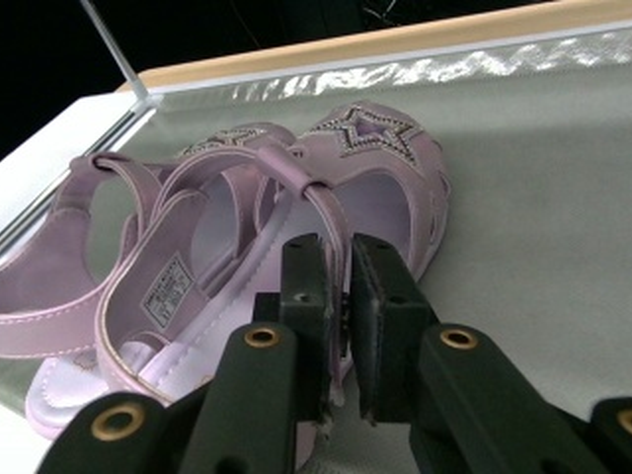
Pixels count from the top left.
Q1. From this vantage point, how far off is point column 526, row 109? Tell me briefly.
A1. Depth: 0.210 meters.

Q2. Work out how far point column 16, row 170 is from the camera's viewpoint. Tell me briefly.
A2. It's 0.389 meters away.

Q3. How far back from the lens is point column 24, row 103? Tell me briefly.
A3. I'd say 0.815 meters.

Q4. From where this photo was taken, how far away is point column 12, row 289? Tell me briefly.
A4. I'd say 0.151 meters.

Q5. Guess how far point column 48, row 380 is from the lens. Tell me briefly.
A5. Depth: 0.160 meters.

